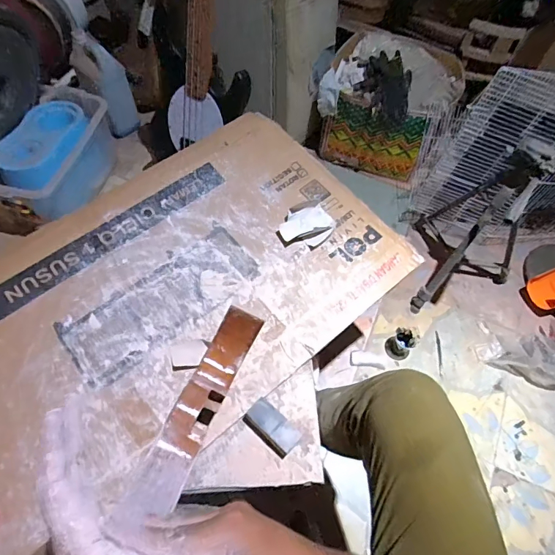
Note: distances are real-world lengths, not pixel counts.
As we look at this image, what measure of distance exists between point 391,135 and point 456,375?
0.74 meters

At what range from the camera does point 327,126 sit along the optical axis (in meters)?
1.38

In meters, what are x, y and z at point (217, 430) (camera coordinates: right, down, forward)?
(-0.098, 0.247, 0.688)

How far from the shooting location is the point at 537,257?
140.7 cm

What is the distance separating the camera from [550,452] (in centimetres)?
108.0

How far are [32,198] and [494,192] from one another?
126.0 cm

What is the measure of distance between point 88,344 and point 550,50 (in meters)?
1.35

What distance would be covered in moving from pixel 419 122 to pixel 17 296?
3.688ft

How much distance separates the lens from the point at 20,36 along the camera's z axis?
115.6cm

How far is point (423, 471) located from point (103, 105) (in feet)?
4.37

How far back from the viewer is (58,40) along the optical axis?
146.4 cm

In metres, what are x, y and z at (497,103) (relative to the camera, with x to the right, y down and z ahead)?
(0.536, -0.424, 1.036)

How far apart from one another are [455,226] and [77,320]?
1.06 metres

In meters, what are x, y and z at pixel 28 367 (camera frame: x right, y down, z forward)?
(-0.419, 0.151, 0.713)

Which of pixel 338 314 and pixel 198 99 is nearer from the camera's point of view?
pixel 338 314

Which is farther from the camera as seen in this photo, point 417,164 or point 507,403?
point 417,164

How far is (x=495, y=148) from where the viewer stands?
108.2cm

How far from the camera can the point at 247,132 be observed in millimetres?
960

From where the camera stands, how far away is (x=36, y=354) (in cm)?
72.3

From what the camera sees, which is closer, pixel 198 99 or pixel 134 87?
pixel 198 99

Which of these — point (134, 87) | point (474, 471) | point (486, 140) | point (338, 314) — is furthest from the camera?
point (134, 87)

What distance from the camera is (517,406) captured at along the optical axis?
114.0cm

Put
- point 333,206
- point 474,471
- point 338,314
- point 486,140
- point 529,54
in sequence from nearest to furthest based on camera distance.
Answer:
point 474,471 < point 338,314 < point 333,206 < point 486,140 < point 529,54
